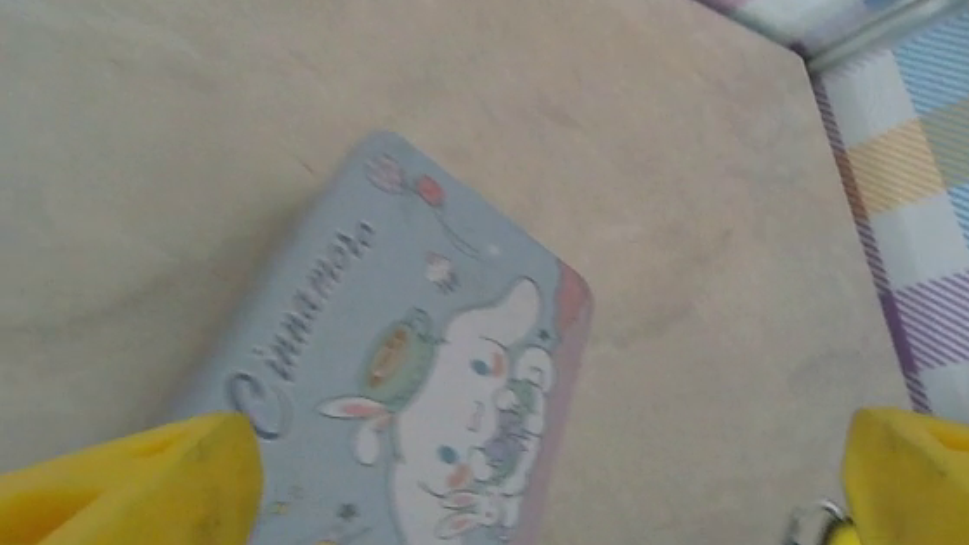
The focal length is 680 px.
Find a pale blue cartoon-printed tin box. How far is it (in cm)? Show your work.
Position in the image: (399, 360)
Opposite edges: (240, 316), (538, 520)
Size in the image = sqrt((538 - 240)**2 + (520 - 316)**2) = 361 px
True size ~ 13.0 cm
Distance = focal length * true size / size in the image = 680 * 13.0 / 361 = 24.5 cm
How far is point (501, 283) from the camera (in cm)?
28.2
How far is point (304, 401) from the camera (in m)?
0.213
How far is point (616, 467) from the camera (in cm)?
38.4
